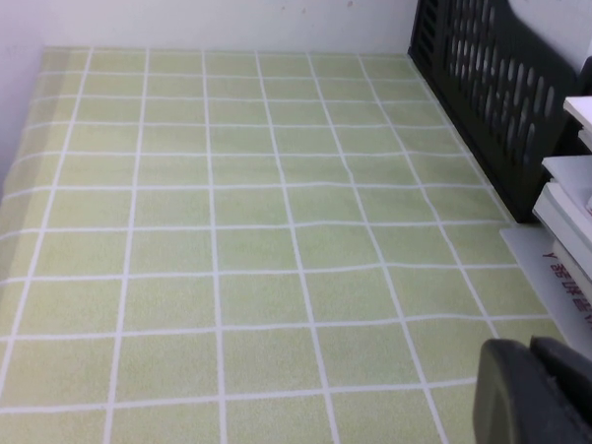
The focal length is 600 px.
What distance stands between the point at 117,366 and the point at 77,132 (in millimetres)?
221

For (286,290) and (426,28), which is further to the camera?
(426,28)

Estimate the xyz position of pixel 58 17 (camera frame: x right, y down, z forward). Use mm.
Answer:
(-211, -182, 540)

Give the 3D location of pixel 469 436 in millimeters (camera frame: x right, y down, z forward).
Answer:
(79, 98, 273)

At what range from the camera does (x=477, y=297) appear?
345mm

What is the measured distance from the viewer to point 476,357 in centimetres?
31.0

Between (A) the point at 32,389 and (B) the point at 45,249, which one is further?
(B) the point at 45,249

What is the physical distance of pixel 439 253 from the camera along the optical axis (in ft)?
1.221

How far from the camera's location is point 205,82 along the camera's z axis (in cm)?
52.3

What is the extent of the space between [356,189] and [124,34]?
28.7 cm

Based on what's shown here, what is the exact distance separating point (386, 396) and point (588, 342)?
124 millimetres

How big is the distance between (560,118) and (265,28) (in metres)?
0.309

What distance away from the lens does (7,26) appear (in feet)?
1.764

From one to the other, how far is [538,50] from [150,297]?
283mm

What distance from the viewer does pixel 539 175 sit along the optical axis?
1.259ft

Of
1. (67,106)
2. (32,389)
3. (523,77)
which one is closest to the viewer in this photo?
(32,389)

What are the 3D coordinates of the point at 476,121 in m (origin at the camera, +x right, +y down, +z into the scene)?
(0.140, -0.078, 0.468)

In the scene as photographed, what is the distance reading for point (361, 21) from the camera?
58.1cm

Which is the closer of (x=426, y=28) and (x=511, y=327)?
(x=511, y=327)

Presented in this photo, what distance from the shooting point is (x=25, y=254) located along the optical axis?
0.337m

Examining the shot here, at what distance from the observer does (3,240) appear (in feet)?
1.130

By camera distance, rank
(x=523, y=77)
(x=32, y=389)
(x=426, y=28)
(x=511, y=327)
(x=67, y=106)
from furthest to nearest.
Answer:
1. (x=426, y=28)
2. (x=67, y=106)
3. (x=523, y=77)
4. (x=511, y=327)
5. (x=32, y=389)

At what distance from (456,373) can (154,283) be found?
16.6 centimetres
